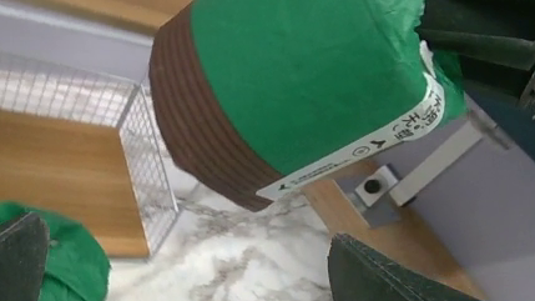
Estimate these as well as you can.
Suppose something hits the green roll near x=72, y=295 on the side next to the green-wrapped paper towel roll near x=294, y=70. Does the green roll near x=72, y=295 move right or left in the image?
left
Swinging the camera left or right: which one points it more at the green roll near x=72, y=295?
left
Relative to the green-wrapped paper towel roll near x=294, y=70, which way, left or right in the camera view, is the gripper's sideways misalignment?
left
